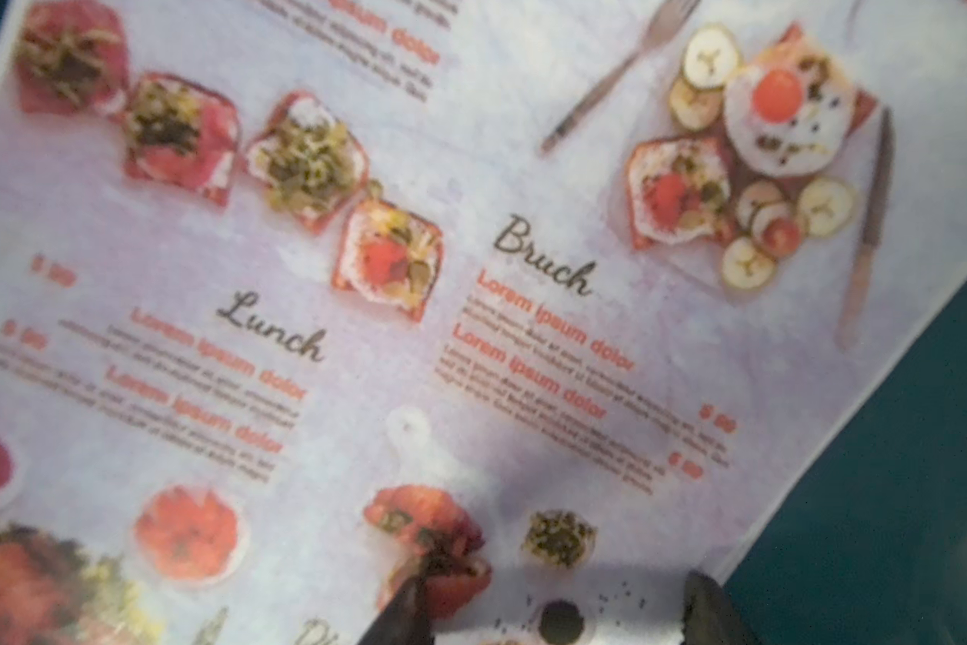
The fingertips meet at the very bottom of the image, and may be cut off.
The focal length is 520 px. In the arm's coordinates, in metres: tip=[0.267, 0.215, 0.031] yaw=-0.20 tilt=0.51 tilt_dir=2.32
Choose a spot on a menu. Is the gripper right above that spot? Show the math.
Menu: pixel (460, 205)
Where the gripper would land: (557, 611)
Gap right in the image ≈ -0.010 m
Gap up in the image ≈ 0.068 m
Image right, in the arm's axes = (cos(yaw), sin(yaw)) = (cos(-0.20), sin(-0.20)) = (0.980, -0.199)
Image up, in the arm's axes = (-sin(yaw), cos(yaw)) = (0.199, 0.980)
Move = gap right * image right + gap up * image up = -0.010 * (0.980, -0.199) + 0.068 * (0.199, 0.980) = (0.004, 0.069) m
Target = tip + move = (0.267, 0.215) + (0.004, 0.069) = (0.271, 0.284) m
Distance to move = sqrt(0.004^2 + 0.069^2) = 0.069 m
Lined up (within 0.02 m)? 0.069 >= 0.02, so no
